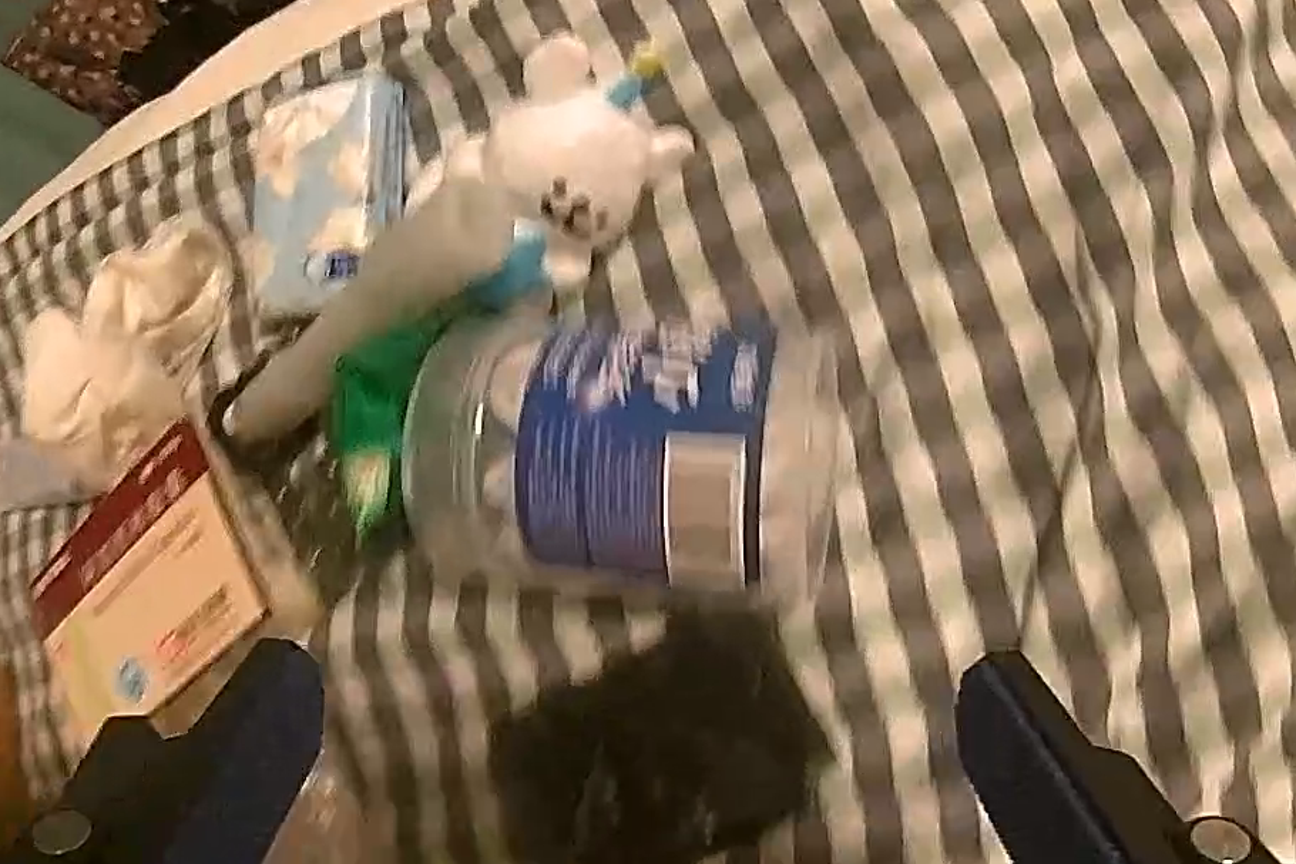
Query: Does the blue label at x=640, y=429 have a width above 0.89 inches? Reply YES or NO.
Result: YES
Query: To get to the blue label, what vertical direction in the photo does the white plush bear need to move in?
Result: down
